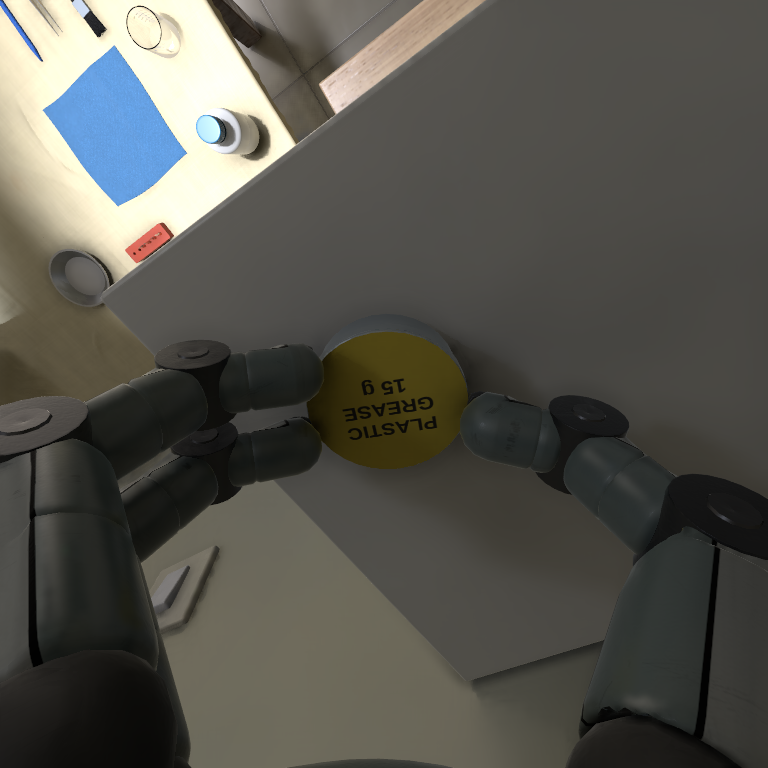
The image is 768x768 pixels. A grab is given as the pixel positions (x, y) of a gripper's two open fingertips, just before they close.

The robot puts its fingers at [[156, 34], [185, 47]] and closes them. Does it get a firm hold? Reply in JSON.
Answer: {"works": true}

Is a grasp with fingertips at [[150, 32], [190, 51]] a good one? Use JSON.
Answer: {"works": true}

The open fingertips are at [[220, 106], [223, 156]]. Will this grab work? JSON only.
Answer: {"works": true}

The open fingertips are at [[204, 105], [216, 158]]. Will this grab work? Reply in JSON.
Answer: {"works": true}

